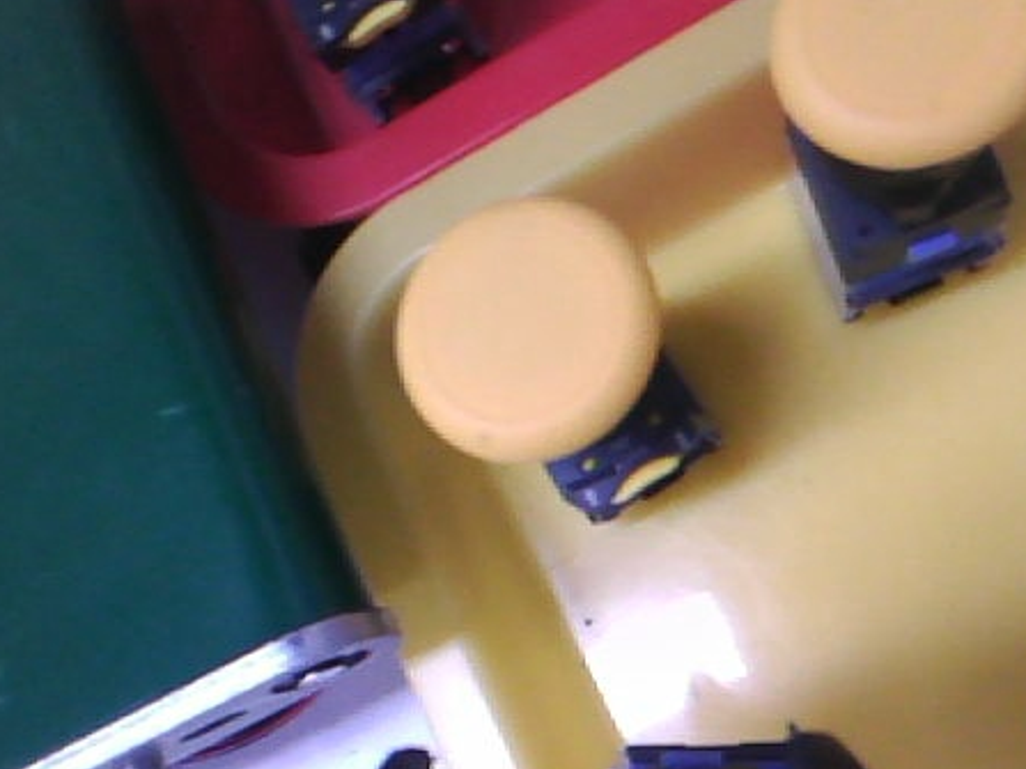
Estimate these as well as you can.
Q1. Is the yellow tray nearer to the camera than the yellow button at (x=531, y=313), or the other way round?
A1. yellow button

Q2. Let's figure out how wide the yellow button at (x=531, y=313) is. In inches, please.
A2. 1.5

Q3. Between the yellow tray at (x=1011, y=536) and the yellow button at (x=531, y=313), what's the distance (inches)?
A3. 4.2

